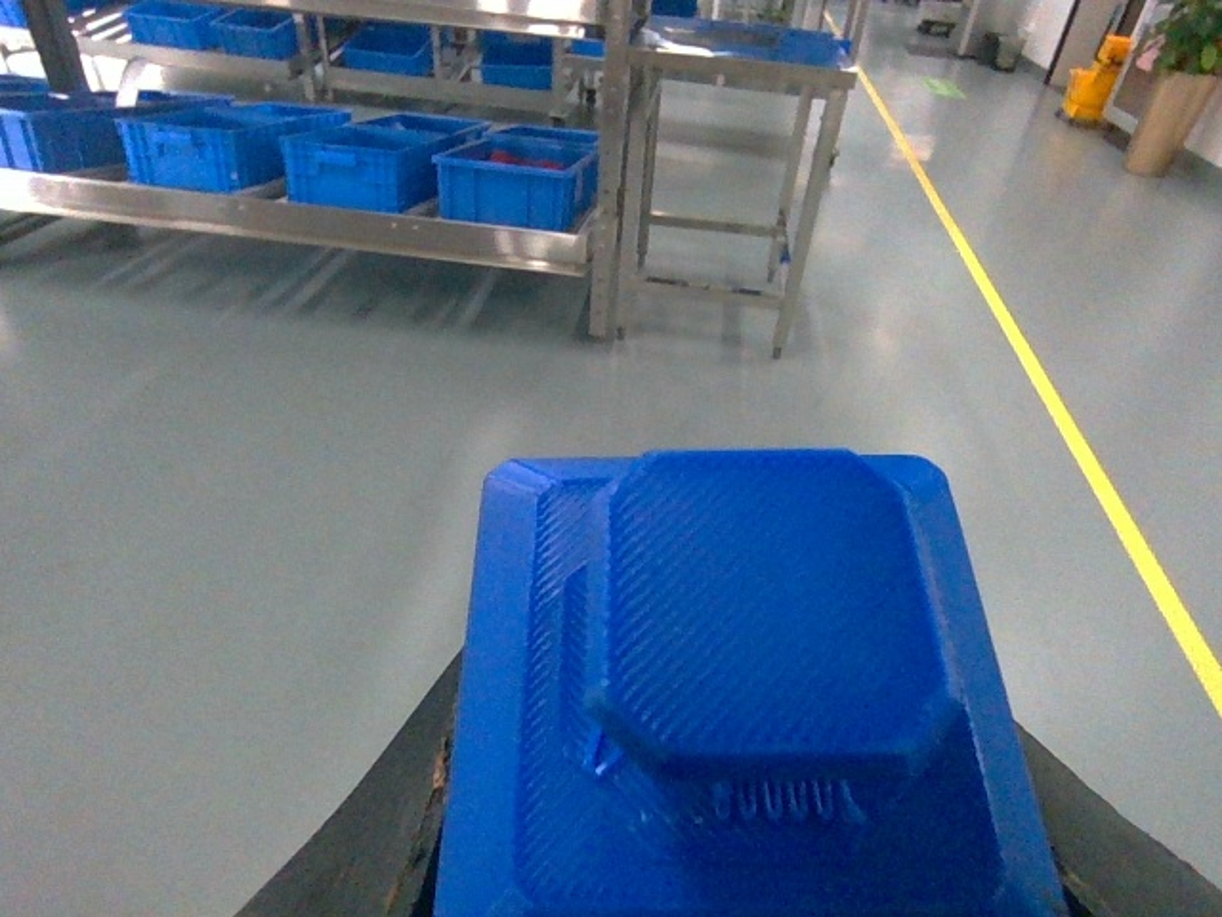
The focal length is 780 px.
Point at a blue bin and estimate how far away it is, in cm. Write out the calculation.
Location: (537, 191)
Edges: (440, 173), (586, 188)
Size in the image = √((586 − 440)² + (188 − 173)²) = 147 px
True size ≈ 37.2 cm
Distance = focal length × true size / size in the image = 780 × 37.2 / 147 = 197.4 cm
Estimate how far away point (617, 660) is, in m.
0.061
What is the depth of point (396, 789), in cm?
6.7
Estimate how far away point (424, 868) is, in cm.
6.2
